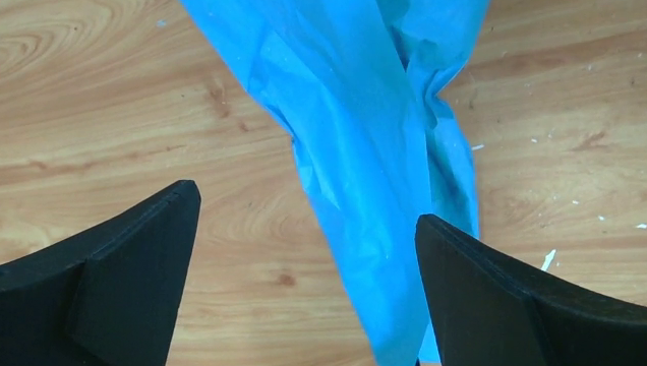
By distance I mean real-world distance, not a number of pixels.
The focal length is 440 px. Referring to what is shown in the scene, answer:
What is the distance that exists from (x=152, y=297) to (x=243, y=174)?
27.0 cm

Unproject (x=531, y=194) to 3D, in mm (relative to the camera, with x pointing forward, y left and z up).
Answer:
(332, -153, -8)

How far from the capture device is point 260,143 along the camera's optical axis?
0.366 meters

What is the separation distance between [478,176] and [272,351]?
0.250 meters

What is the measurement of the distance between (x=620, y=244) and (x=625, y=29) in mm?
151

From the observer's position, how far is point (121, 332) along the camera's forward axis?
9.3cm

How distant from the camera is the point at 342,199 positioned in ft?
1.029

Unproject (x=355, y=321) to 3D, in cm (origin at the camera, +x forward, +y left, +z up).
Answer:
(39.4, -2.8, -12.2)

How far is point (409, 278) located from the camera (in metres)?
0.325

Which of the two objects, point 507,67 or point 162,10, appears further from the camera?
point 162,10

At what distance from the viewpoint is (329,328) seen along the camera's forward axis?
40.1cm

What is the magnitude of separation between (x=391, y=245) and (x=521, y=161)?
114mm

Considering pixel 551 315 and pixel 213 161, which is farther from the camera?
pixel 213 161

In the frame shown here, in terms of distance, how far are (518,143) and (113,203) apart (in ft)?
1.183

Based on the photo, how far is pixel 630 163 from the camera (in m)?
0.312

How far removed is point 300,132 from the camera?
0.987 ft

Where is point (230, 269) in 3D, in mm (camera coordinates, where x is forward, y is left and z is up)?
(408, 87, -81)

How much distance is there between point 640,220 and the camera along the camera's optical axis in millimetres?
321

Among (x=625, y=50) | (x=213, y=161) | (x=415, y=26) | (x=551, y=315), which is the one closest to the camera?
(x=551, y=315)

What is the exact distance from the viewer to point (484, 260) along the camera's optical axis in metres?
0.102

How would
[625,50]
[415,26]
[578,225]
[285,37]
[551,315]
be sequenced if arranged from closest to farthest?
[551,315]
[415,26]
[285,37]
[625,50]
[578,225]

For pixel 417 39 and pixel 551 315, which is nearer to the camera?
pixel 551 315
